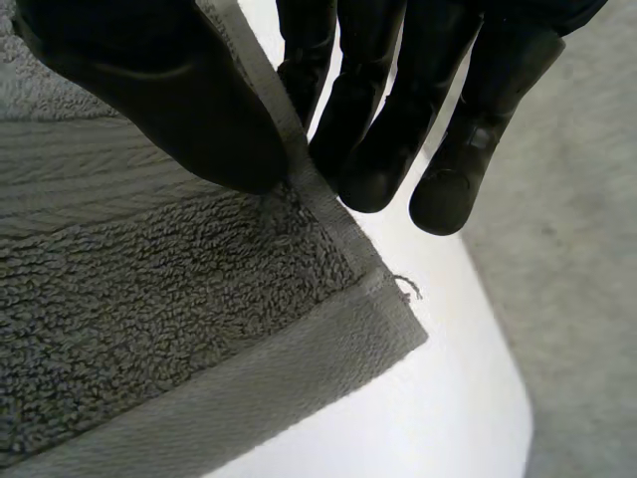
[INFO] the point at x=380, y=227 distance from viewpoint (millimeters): 429
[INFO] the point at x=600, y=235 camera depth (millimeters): 470
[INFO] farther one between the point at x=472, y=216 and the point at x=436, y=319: point at x=472, y=216
